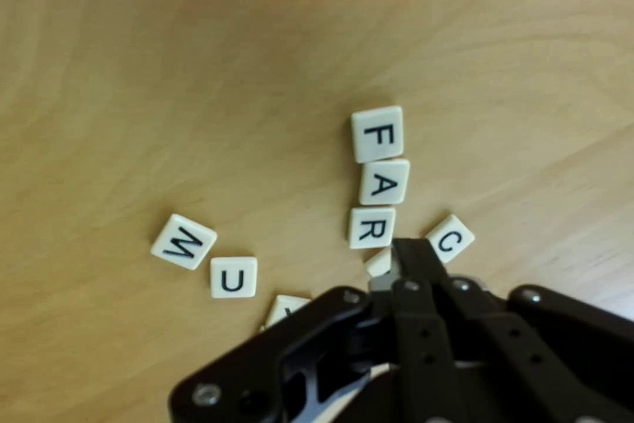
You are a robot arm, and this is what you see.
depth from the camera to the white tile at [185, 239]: 16.1 centimetres
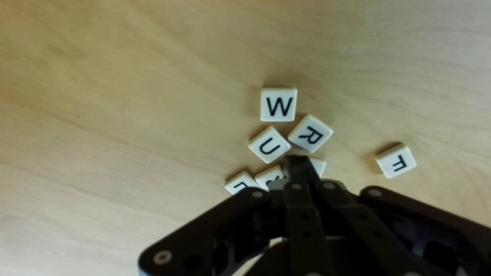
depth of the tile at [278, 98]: 14.5 centimetres
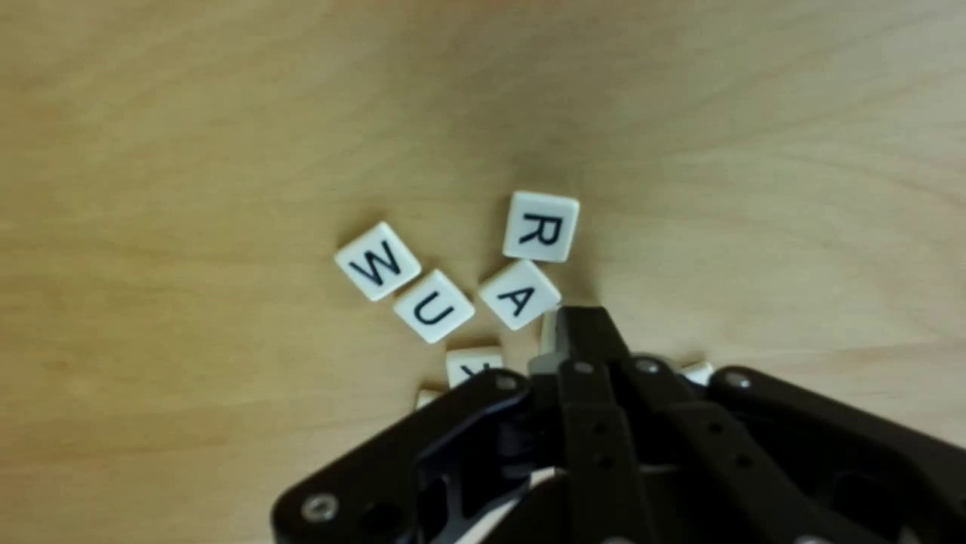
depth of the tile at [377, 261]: 15.8 centimetres
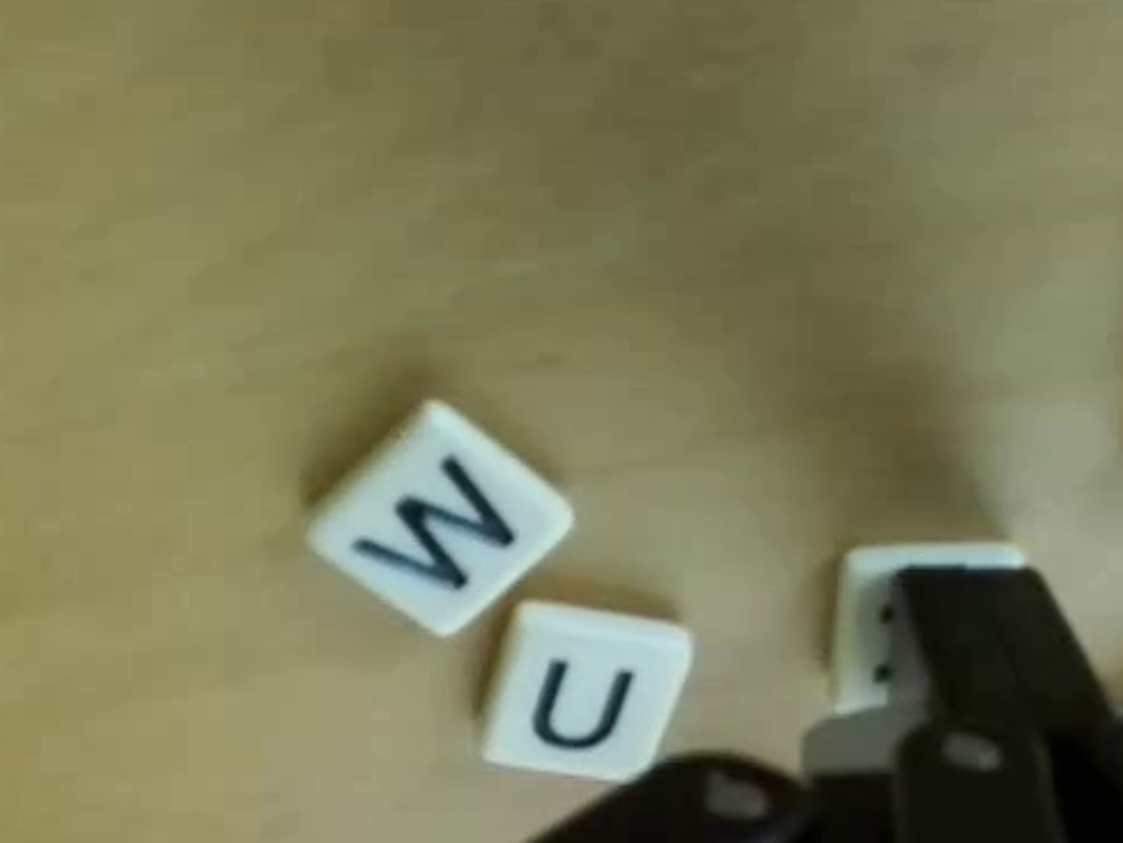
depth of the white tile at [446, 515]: 15.5 centimetres
